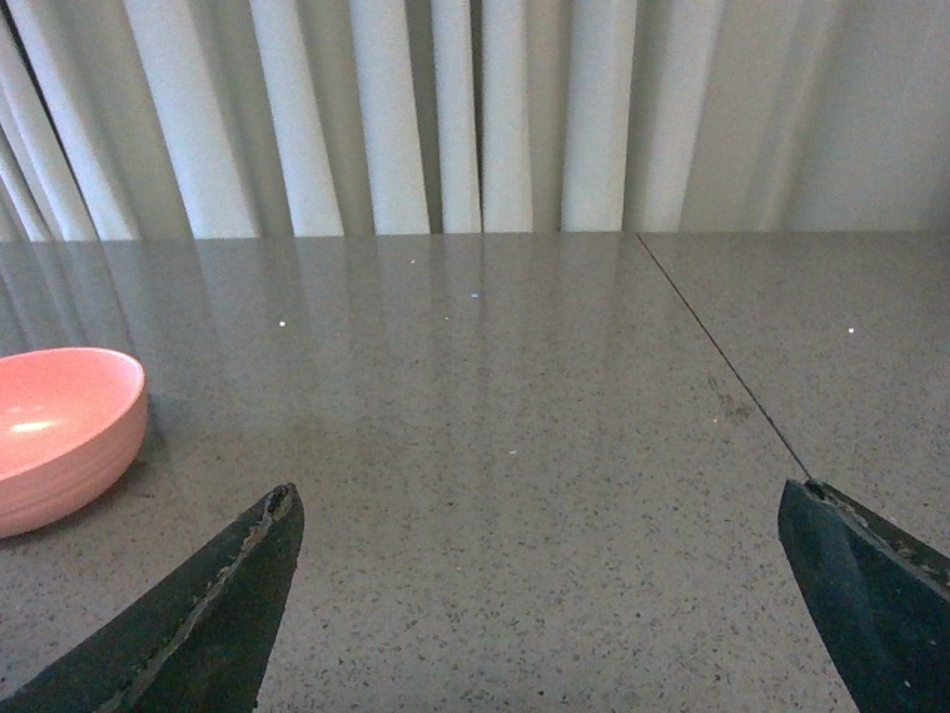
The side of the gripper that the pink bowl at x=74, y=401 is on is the left.
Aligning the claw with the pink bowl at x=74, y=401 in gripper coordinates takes 0.26 metres left and 0.14 metres down.
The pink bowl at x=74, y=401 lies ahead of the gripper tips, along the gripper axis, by 0.23 metres.
